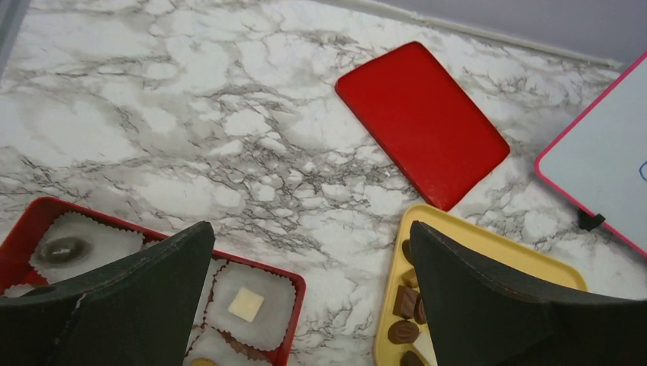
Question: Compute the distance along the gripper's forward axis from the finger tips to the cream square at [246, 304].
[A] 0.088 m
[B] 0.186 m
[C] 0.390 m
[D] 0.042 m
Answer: D

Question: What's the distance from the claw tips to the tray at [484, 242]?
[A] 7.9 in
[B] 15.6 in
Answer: B

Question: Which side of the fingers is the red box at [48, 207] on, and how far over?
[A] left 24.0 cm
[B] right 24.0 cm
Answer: A

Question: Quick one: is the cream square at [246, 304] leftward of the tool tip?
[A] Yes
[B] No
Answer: A

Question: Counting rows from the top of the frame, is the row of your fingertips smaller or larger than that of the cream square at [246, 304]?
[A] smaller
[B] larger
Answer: A

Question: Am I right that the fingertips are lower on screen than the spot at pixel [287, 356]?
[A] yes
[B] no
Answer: B

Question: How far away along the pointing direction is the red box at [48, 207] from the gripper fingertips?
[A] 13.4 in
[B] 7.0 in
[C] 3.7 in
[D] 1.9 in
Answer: C

